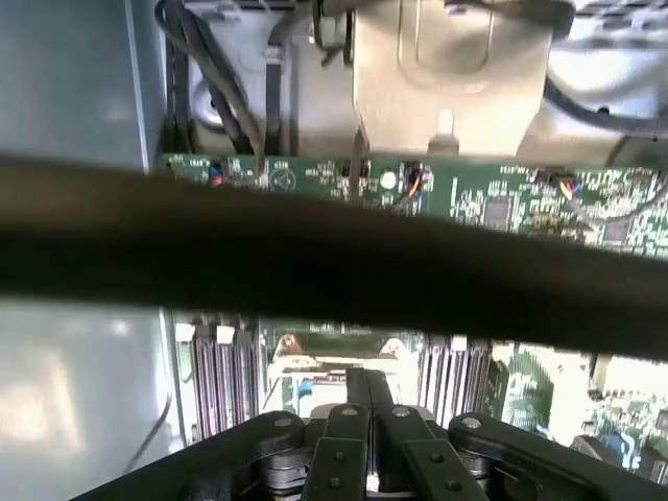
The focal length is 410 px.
Question: Does the surface at (150,449) or the surface at (87,317) sit farther from the camera?
1. the surface at (150,449)
2. the surface at (87,317)
Answer: 1

Question: What's the z-distance of the surface at (215,473) from the camera?
1. 21 millimeters
2. 86 millimeters
3. 34 millimeters
4. 54 millimeters
Answer: 2

Question: How far off is the surface at (163,137) from whoever took this picture?
1. 196 millimeters
2. 85 millimeters
3. 129 millimeters
Answer: 1

